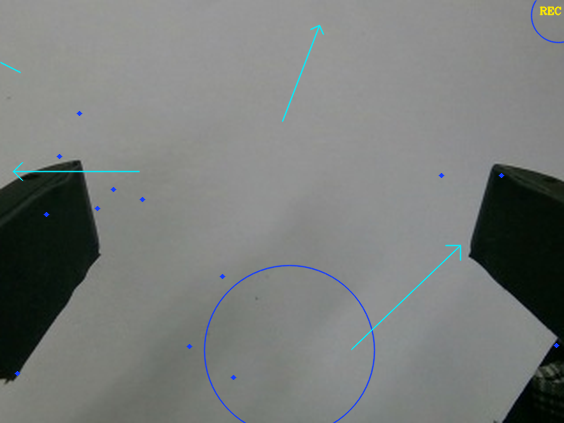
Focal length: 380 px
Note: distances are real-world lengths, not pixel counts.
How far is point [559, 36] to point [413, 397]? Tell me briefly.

Around 0.274 metres.

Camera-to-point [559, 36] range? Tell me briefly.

Depth: 0.276 metres.

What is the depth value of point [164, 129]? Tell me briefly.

Close to 0.193 metres.

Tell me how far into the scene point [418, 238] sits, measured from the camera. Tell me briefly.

I'd estimate 0.183 metres.

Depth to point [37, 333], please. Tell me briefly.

The depth is 0.069 metres.

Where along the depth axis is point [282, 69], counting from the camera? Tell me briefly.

Approximately 0.225 metres.

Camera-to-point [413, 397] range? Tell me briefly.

Approximately 0.148 metres.

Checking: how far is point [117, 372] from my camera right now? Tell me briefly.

Somewhere near 0.138 metres.

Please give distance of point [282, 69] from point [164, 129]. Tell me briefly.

I'd say 0.080 metres.

